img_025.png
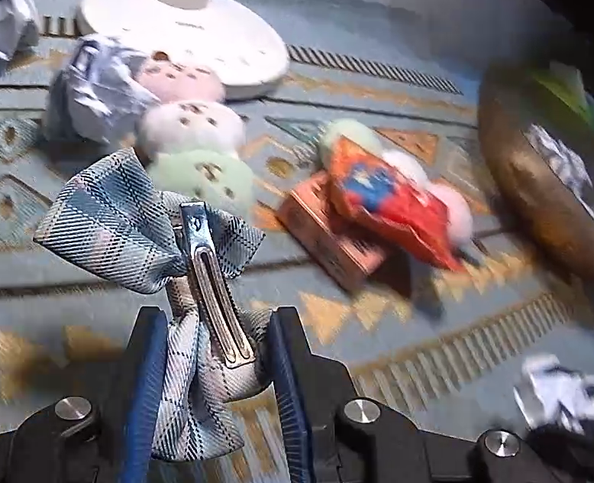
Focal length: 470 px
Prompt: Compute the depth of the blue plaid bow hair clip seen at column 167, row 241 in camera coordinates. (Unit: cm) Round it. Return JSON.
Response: {"result_cm": 13}

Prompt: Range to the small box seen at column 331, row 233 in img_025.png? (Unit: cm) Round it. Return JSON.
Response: {"result_cm": 23}

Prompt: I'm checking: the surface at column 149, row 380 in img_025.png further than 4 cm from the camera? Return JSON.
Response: {"result": true}

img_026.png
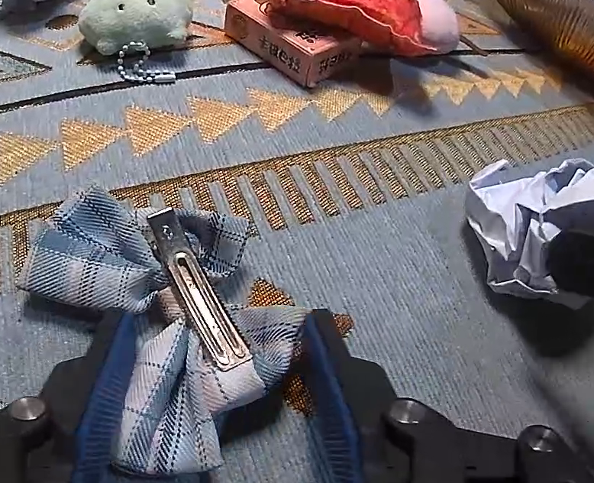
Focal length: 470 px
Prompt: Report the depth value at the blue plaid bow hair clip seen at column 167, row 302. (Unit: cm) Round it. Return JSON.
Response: {"result_cm": 12}

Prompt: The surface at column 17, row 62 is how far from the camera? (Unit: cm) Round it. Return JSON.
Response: {"result_cm": 18}

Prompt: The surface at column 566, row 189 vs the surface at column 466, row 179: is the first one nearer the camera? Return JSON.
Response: {"result": true}

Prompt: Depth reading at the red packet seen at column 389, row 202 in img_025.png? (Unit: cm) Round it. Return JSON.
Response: {"result_cm": 23}

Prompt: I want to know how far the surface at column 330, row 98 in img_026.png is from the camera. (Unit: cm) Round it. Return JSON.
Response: {"result_cm": 21}

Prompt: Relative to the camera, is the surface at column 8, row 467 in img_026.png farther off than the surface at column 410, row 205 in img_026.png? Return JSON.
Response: {"result": false}

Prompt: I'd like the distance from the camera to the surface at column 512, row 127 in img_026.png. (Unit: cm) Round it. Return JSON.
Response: {"result_cm": 23}

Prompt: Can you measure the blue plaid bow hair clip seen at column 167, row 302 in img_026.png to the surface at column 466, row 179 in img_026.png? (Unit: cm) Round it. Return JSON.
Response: {"result_cm": 14}

